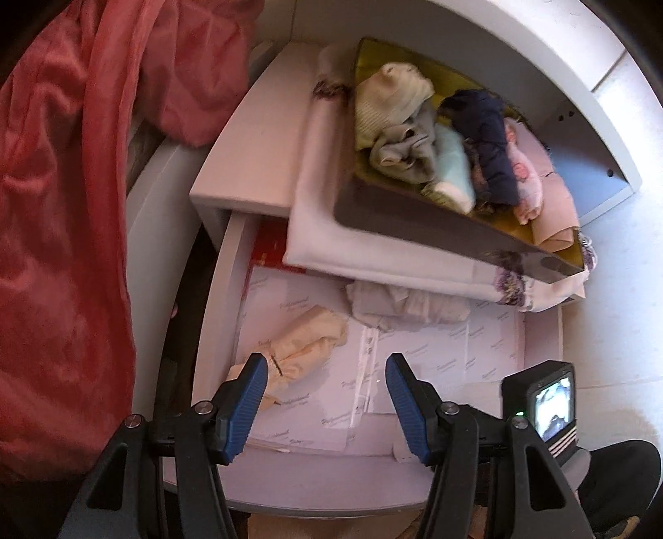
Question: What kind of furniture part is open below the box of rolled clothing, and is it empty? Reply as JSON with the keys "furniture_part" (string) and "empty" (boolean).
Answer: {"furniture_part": "drawer", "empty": false}

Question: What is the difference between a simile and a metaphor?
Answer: A simile compares two things using a word such as "like" or "as", while a metaphor describes one thing as if it were another.

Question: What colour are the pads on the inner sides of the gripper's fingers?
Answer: Blue

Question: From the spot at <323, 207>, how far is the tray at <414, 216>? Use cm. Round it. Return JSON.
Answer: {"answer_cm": 7}

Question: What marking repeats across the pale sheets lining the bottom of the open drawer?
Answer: Small printed lettering

